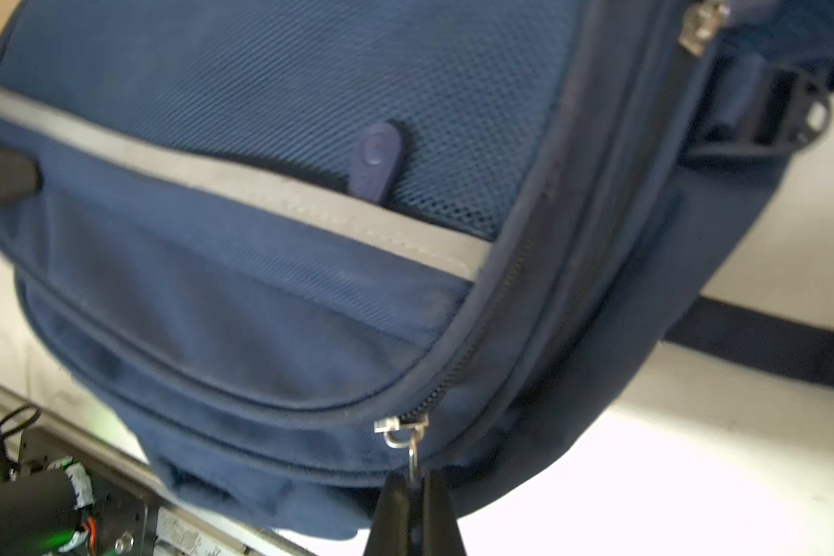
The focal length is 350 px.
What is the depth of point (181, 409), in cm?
12.3
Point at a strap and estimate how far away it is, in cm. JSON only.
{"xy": [722, 331], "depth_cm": 14.9}
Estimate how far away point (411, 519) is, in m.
0.075
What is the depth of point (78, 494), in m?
0.299
